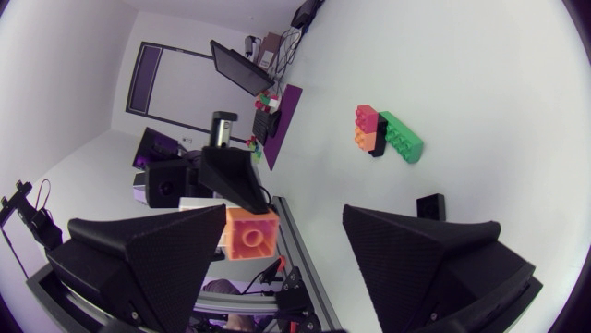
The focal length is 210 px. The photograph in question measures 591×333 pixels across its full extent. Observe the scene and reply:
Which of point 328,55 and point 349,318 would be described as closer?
point 349,318

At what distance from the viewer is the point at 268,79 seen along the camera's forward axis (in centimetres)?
94.8

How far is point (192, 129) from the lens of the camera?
2.711 m

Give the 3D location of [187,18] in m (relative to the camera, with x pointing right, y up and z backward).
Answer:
(-1.311, 1.796, -2.106)

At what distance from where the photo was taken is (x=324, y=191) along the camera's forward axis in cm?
45.7

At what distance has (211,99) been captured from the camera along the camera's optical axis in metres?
2.614

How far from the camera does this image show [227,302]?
0.918 ft

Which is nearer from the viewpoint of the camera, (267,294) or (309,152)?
(267,294)

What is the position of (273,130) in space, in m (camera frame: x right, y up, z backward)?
(-0.061, 0.109, -0.919)

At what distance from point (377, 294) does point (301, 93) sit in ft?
2.422

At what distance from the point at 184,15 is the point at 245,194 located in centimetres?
283.9

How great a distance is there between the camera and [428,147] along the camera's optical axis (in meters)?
0.235

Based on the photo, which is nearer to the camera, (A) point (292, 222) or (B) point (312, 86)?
(A) point (292, 222)

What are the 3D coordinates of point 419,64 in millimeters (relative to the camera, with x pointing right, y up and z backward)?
(210, 146, -264)

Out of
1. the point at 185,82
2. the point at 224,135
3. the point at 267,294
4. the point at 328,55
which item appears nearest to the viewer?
the point at 224,135

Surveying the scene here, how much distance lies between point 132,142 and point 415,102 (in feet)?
10.438

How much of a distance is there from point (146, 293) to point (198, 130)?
2977 millimetres

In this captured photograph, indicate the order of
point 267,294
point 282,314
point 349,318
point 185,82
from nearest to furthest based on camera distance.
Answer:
point 349,318
point 282,314
point 267,294
point 185,82

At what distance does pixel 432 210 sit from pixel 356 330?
22.7 cm

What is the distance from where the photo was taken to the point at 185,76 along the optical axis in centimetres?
241.6

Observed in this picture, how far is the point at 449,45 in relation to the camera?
0.680ft

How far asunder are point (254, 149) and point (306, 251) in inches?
31.38

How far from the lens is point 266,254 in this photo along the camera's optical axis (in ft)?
0.431
